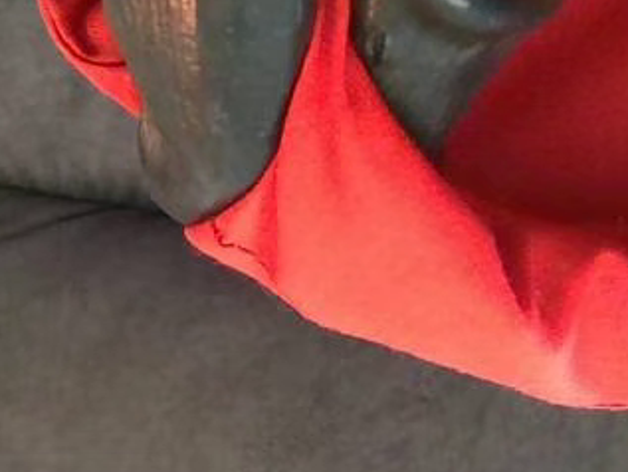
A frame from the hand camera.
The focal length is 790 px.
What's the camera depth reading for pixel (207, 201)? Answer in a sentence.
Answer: From the look of it, pixel (207, 201) is 0.071m from the camera.
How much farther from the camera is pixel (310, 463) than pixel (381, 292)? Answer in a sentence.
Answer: The additional distance from the camera to pixel (310, 463), beyond pixel (381, 292), is 0.410m.
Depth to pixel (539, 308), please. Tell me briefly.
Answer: The camera is separated from pixel (539, 308) by 0.067m.
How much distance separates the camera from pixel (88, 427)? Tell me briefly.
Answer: Pixel (88, 427) sits 0.444m from the camera.
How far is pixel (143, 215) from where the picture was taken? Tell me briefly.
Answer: Pixel (143, 215) appears at a camera distance of 0.489m.
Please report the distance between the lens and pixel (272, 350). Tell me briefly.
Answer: Along the camera's viewing axis, pixel (272, 350) is 0.473m out.
